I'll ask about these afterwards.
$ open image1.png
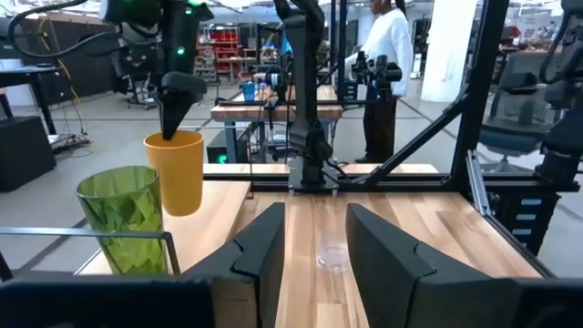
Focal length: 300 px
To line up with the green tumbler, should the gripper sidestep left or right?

left

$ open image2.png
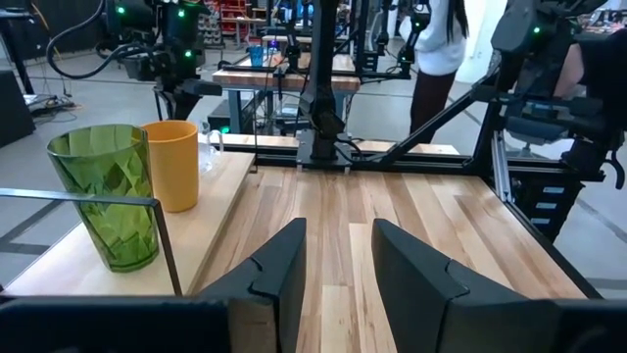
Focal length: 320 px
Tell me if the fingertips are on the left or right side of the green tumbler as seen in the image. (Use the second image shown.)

right

